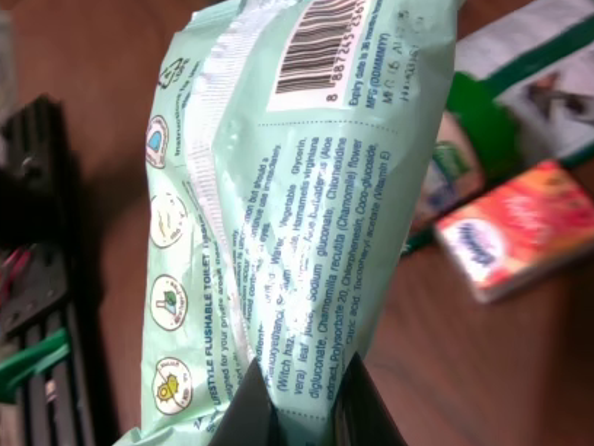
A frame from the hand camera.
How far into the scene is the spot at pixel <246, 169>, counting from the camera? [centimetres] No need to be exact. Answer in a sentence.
The distance between the lens and the spot at pixel <246, 169> is 10 cm.
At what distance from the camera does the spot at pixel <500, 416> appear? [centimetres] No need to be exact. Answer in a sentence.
Looking through the camera, the spot at pixel <500, 416> is about 24 cm away.
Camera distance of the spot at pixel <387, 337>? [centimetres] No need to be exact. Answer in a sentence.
The depth of the spot at pixel <387, 337> is 28 cm.
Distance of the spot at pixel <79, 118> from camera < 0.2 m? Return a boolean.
false
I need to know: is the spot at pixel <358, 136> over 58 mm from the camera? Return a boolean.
true
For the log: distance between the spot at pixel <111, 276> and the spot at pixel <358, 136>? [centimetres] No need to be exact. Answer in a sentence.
The straight-line distance between the spot at pixel <111, 276> and the spot at pixel <358, 136> is 35 cm.
